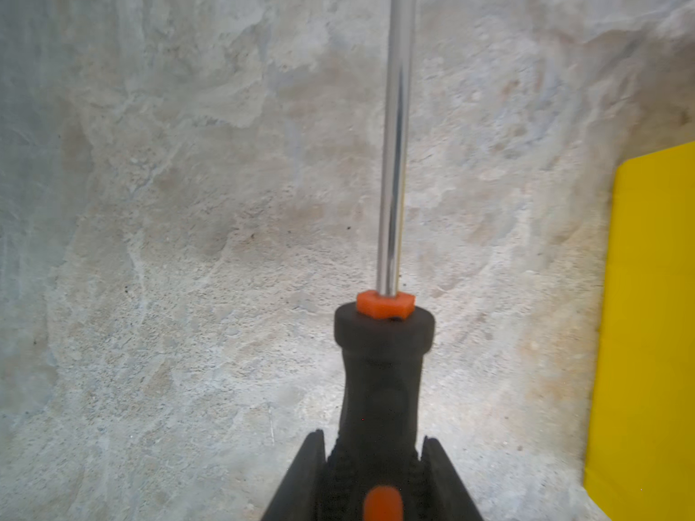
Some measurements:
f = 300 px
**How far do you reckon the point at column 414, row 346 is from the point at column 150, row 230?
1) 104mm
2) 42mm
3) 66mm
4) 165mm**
4

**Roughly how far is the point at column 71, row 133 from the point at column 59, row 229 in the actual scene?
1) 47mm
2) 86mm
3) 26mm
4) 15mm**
1

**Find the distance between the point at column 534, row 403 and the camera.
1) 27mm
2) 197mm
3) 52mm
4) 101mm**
2

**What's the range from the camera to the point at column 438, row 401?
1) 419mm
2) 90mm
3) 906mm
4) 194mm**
4

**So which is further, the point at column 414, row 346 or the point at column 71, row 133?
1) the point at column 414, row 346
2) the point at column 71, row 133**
2

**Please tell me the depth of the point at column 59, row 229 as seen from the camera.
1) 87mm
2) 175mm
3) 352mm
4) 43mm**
2

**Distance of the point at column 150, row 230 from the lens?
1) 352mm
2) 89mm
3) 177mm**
3

